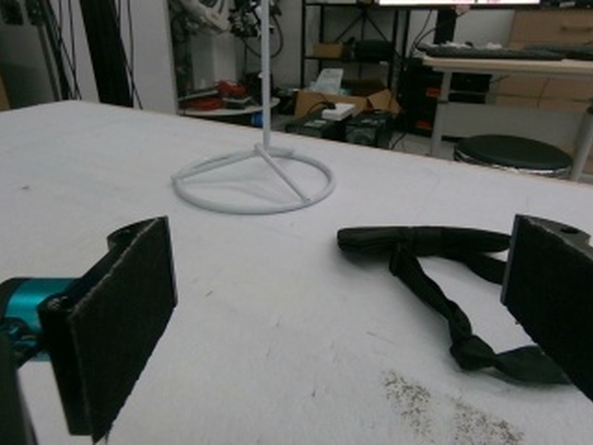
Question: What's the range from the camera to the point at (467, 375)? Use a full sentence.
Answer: The camera sees the point at (467, 375) at a depth of 16.4 cm.

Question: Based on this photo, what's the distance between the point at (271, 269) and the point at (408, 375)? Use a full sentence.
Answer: The actual distance between the point at (271, 269) and the point at (408, 375) is close to 9.7 cm.

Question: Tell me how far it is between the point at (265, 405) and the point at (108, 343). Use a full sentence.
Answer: The actual distance between the point at (265, 405) and the point at (108, 343) is close to 9.8 cm.

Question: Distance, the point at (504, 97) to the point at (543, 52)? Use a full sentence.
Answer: The distance separating the point at (504, 97) and the point at (543, 52) is roughly 70.0 cm.

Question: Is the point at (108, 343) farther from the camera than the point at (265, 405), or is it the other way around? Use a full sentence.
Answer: Between the point at (108, 343) and the point at (265, 405), the greater distance from the camera belongs to the point at (265, 405).

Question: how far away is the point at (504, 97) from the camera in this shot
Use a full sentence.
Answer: The z-distance from the camera to the point at (504, 97) is 202.8 cm.

